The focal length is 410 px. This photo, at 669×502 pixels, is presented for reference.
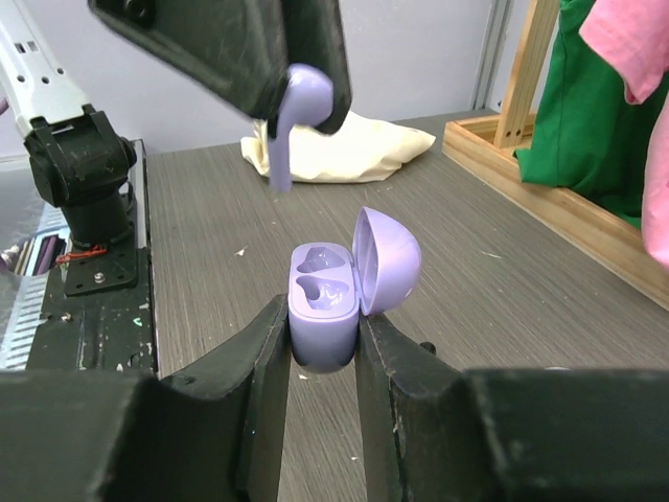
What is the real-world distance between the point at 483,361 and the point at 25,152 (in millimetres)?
753

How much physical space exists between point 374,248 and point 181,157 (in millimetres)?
647

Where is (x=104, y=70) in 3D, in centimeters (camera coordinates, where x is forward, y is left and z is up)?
(64.7, 35.8, 29.5)

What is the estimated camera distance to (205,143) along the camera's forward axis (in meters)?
0.773

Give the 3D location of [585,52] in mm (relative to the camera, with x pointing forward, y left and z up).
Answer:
(432, -273, 216)

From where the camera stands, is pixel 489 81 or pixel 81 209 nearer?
pixel 81 209

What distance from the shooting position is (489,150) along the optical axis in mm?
594

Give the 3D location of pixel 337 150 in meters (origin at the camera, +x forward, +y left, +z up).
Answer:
(0.606, -0.012, 0.156)

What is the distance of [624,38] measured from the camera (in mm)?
334

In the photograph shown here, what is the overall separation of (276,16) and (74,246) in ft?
1.526

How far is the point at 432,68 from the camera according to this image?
0.846 m

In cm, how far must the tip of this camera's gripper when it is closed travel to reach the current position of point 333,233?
36.6

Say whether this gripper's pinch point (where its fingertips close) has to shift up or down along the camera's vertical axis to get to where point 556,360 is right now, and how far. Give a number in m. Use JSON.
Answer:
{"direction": "down", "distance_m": 0.075}

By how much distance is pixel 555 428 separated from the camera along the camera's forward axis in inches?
1.21

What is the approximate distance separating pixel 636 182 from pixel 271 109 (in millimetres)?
591

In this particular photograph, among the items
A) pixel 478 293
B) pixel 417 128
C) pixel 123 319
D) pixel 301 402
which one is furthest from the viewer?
pixel 417 128

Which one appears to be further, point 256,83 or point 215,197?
point 215,197

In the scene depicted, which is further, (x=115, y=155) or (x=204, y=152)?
(x=204, y=152)

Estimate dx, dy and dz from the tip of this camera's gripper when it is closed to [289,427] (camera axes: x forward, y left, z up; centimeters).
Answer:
(16.2, 2.8, -11.3)

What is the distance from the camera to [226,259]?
47.0 cm

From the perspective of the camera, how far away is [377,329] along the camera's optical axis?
107 millimetres

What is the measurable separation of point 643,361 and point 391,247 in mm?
375

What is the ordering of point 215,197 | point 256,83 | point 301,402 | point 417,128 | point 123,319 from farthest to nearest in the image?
point 417,128, point 215,197, point 123,319, point 301,402, point 256,83

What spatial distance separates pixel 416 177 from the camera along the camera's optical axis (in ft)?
2.071

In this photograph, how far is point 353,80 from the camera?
2.619 ft

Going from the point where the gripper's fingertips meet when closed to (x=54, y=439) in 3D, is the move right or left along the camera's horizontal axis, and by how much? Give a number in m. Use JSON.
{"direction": "left", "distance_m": 0.018}

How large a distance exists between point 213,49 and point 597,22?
14.88 inches
